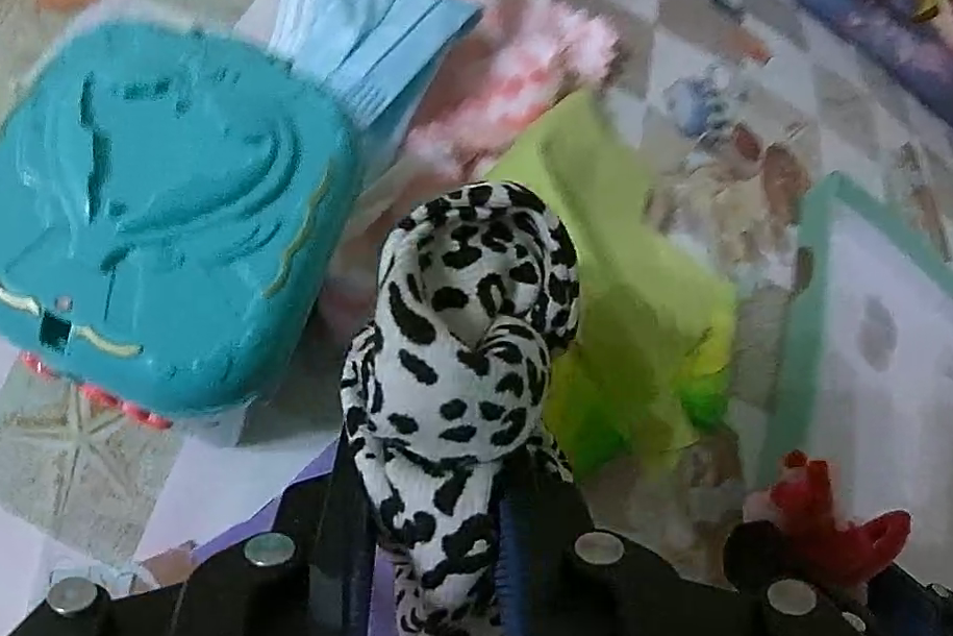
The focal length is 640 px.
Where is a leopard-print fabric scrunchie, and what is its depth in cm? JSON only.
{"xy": [464, 373], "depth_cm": 8.8}
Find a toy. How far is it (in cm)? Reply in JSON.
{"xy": [828, 514], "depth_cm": 13.0}
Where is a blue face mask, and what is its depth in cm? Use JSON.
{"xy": [375, 40], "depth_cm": 21.2}
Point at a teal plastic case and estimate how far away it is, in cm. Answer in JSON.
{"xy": [156, 217], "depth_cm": 11.3}
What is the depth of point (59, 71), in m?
0.122
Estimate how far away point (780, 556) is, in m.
0.130
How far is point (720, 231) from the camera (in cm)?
27.3
